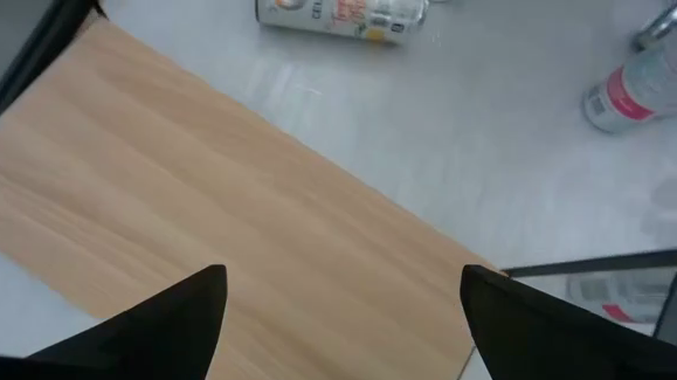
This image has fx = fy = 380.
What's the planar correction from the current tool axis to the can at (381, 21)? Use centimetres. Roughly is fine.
6 to the right / 10 up
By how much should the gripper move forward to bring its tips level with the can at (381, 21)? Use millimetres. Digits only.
292
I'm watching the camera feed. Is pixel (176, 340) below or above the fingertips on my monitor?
below
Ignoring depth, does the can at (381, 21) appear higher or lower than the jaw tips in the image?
higher
